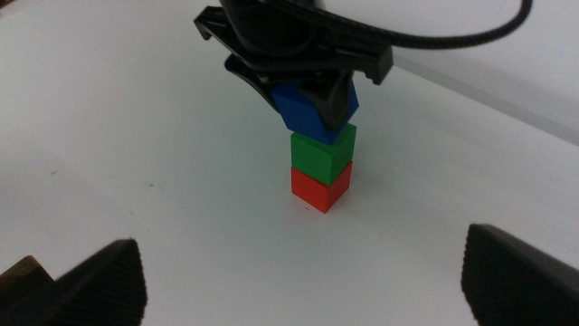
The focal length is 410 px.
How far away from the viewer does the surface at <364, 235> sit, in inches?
17.4
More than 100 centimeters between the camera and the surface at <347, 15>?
Nope
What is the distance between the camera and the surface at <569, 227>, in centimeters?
45.1
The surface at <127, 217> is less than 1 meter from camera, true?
Yep
